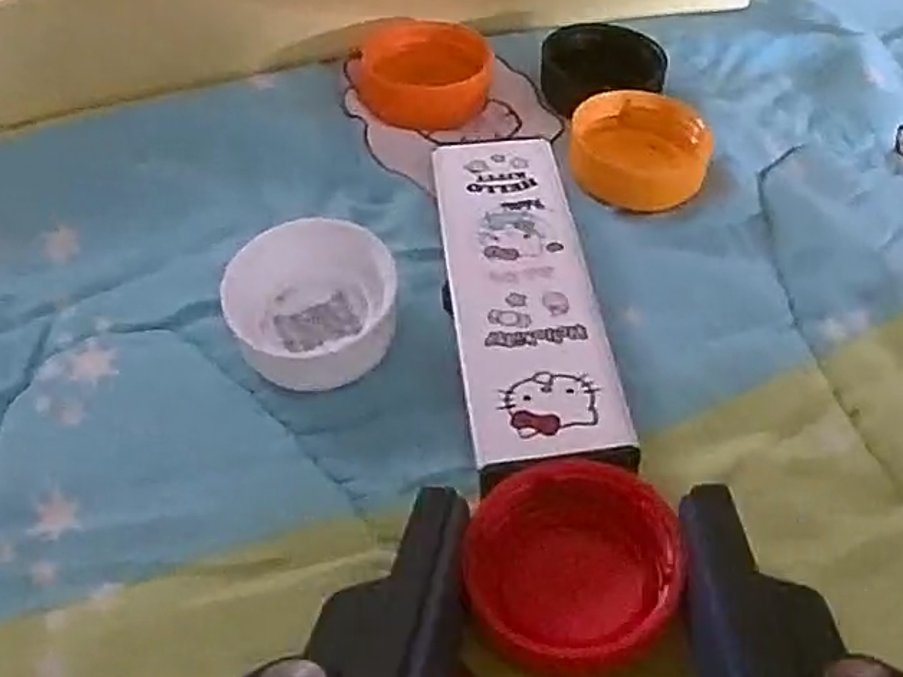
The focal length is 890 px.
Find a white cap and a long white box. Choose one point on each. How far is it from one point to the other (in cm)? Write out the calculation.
White cap: pixel (311, 302), depth ≈ 15.0 cm
Long white box: pixel (534, 305), depth ≈ 14.9 cm
Gap in the image plane ≈ 3.9 cm
Depth gap = 15.0 - 14.9 = 0.1 cm
Total distance = sqrt(gap in the image plane^2 + depth gap^2) = sqrt(3.9^2 + 0.1^2) = 3.9 cm
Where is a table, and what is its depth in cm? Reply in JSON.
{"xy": [876, 316], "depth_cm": 17.2}
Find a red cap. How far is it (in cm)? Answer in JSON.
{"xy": [574, 575], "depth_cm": 11.9}
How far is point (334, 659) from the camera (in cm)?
8.4
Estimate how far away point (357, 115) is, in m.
0.194
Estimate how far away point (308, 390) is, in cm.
14.3
